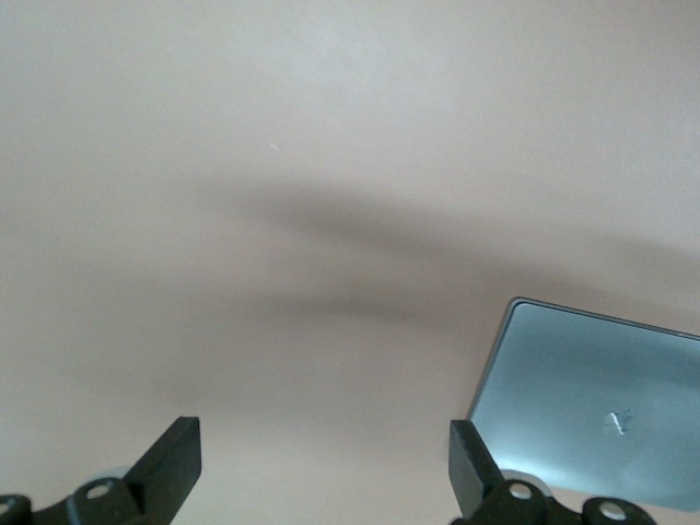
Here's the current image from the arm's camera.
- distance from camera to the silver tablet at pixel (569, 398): 17 inches
